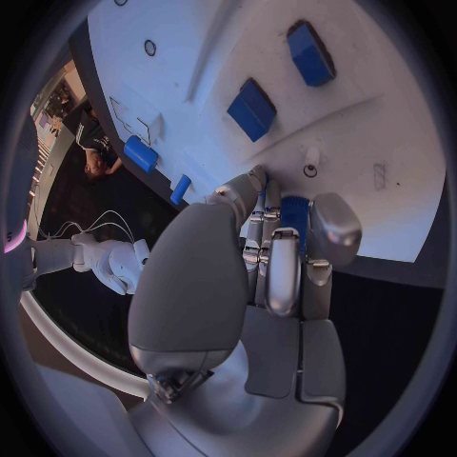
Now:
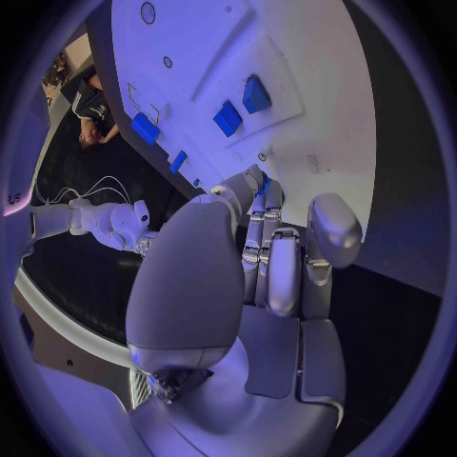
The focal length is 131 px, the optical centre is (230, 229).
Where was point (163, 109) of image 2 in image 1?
[155, 124]
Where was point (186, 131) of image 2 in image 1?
[187, 149]
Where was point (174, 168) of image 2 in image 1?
[177, 196]
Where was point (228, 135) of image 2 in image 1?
[254, 139]
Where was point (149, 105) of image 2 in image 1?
[136, 120]
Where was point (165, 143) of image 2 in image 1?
[164, 168]
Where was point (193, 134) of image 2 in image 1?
[197, 151]
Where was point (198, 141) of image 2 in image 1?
[204, 159]
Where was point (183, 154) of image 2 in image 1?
[186, 179]
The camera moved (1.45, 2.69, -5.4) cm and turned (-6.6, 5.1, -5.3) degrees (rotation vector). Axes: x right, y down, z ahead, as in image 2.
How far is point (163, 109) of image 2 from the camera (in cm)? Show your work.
Same point in image 1: (155, 124)
Lens distortion: too large to triangulate
Depth by eye ≈ 15.0 cm
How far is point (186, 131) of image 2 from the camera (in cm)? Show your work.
Same point in image 1: (187, 149)
Lens distortion: too large to triangulate
Depth by eye ≈ 18.9 cm
